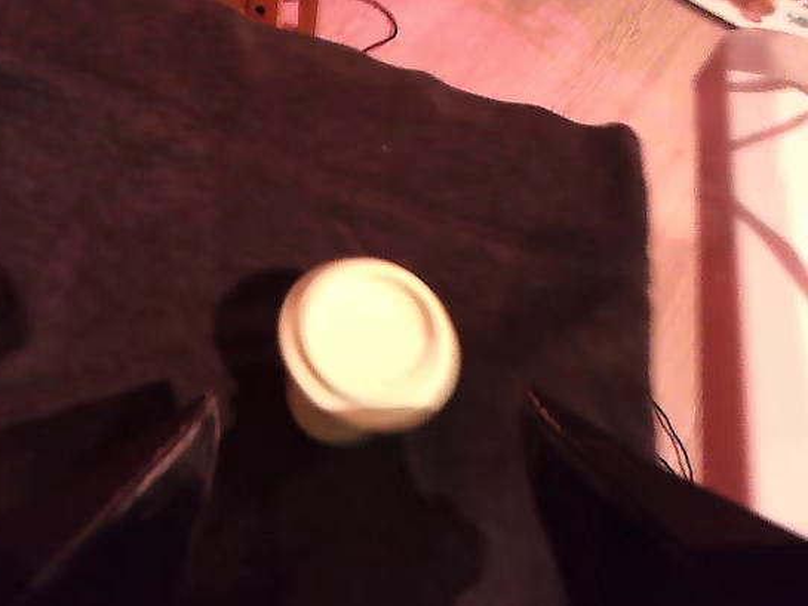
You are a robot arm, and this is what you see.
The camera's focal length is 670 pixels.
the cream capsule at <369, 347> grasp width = 4 cm
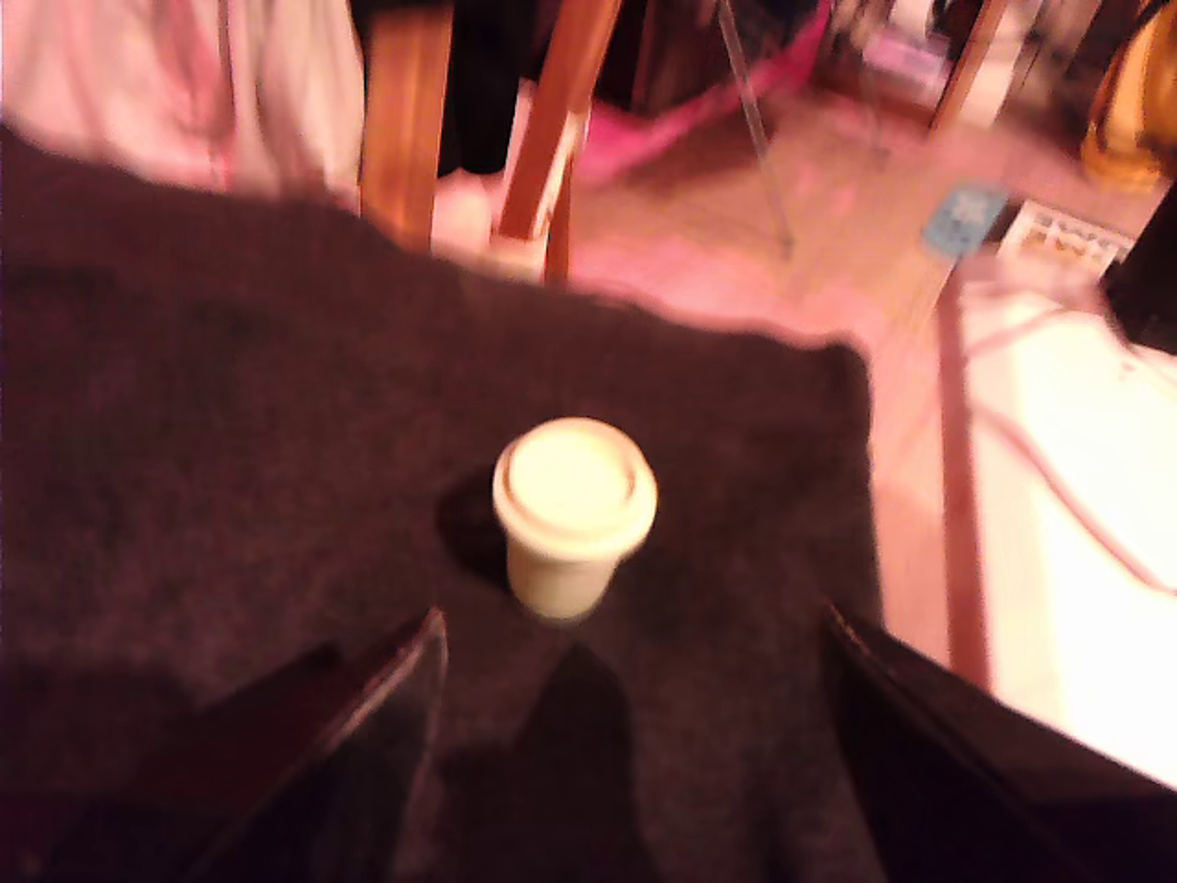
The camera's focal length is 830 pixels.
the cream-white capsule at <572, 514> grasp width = 3 cm
